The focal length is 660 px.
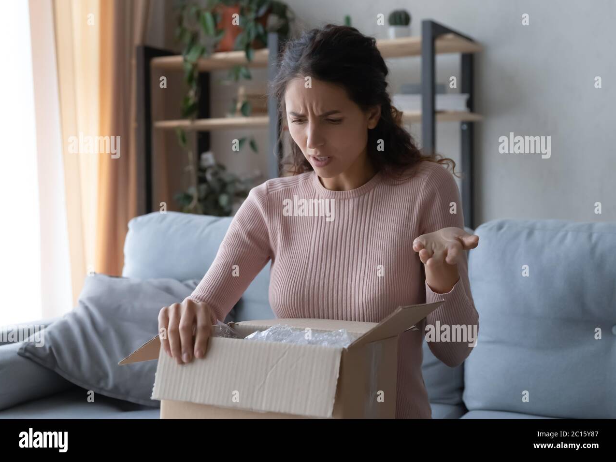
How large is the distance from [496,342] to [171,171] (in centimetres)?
213

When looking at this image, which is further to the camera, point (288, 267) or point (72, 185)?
point (72, 185)

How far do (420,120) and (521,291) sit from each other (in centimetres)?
126

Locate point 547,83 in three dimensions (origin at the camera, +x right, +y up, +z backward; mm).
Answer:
(943, 582, -2583)

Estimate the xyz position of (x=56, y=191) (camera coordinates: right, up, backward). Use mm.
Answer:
(-958, 150, -2501)

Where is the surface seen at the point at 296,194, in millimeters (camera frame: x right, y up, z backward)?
(-22, 72, -1273)

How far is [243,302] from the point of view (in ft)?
6.09

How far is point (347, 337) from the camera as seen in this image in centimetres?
75

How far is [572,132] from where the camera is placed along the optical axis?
8.36 feet

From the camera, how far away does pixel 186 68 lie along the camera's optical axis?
286 centimetres

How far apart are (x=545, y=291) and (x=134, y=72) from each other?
2.14m

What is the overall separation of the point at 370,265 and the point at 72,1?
6.70 feet

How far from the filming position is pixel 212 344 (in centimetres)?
72

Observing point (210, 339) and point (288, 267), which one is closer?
point (210, 339)

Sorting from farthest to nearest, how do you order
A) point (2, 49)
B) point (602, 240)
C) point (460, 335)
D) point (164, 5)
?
point (164, 5), point (2, 49), point (602, 240), point (460, 335)

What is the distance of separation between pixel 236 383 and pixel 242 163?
252cm

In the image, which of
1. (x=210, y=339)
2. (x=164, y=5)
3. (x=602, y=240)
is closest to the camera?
(x=210, y=339)

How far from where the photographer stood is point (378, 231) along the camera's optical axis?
118 cm

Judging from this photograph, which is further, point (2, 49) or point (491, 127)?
point (491, 127)

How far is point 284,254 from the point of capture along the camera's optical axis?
122 centimetres

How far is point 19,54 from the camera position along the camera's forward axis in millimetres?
2347

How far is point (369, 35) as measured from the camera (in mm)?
2832

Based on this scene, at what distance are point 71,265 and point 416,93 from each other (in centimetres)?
150
